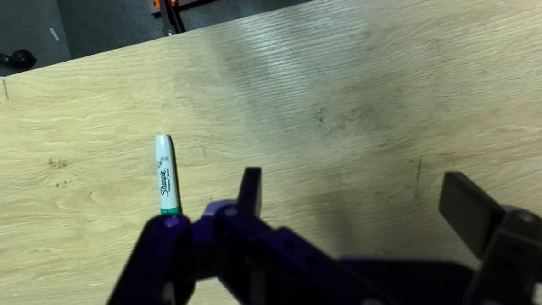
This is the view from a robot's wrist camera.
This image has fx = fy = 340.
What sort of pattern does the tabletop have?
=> The tabletop has a pale wood-grain pattern with a few dark scuffs.
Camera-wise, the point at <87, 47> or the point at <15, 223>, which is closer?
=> The point at <15, 223> is the nearer one.
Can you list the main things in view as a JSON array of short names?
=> ["marker", "wooden tabletop", "black gripper", "grey floor"]
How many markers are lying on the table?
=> There is one marker on the table.
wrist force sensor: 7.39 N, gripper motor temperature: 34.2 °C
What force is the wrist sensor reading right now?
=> The wrist force sensor is reading 7.39 N.
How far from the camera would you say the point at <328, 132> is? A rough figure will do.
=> It's 38 cm away.
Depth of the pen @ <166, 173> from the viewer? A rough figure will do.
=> Its depth is about 40 cm.
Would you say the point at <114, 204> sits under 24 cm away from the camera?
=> No
